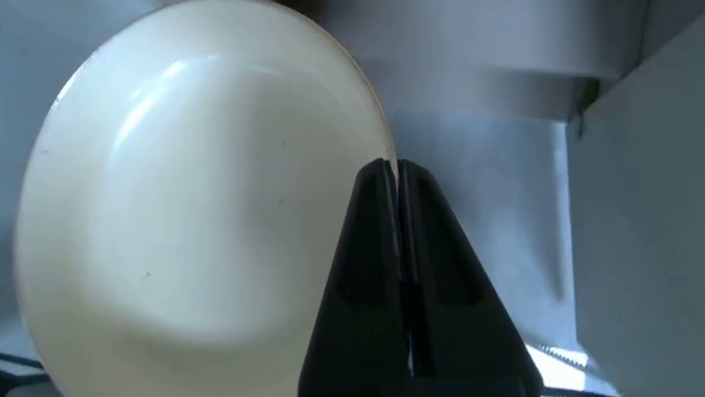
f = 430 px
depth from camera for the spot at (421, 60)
about 52.4 centimetres

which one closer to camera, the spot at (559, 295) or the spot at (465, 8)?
the spot at (465, 8)

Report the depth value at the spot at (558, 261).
about 85.7 centimetres

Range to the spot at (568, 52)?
about 48.3 centimetres

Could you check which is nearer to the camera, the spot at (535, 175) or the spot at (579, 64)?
the spot at (579, 64)

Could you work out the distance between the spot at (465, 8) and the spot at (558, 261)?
about 56.8 centimetres

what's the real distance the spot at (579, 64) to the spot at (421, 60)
about 18.1 centimetres

